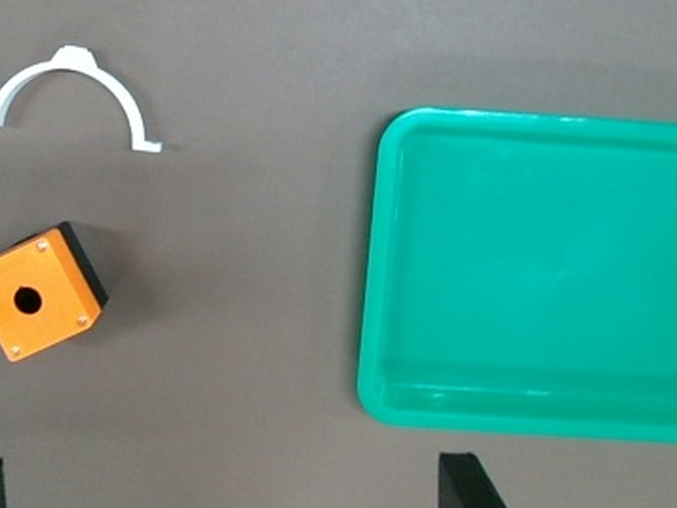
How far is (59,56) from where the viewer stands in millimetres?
543

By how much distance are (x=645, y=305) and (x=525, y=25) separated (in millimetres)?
256

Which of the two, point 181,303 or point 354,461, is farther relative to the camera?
point 354,461

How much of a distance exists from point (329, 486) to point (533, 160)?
331 millimetres

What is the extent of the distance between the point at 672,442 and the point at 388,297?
0.877 ft

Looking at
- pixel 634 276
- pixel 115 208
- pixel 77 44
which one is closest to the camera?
pixel 77 44

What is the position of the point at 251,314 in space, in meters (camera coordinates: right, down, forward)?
(-0.074, 0.051, 0.622)

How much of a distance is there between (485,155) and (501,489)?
0.983 feet

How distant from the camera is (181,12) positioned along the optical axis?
1.817 ft

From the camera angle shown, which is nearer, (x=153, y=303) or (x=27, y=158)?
(x=27, y=158)

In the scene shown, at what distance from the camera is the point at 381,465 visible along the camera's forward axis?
0.667 metres

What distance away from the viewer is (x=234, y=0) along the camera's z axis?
555 millimetres

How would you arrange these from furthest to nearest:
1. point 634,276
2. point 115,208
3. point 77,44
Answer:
point 634,276
point 115,208
point 77,44

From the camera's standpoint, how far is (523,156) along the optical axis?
23.85 inches

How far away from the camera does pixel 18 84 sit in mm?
545

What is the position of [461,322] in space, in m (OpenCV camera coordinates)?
(0.102, 0.057, 0.638)

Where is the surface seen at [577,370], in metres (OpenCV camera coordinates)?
(0.202, 0.098, 0.657)

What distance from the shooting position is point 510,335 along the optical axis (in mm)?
644

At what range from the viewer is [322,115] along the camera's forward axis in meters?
0.584

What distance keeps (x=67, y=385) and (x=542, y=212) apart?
0.427 metres

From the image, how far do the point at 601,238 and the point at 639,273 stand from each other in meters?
0.045

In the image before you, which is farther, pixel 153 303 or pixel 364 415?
pixel 364 415

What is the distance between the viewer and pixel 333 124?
1.924ft
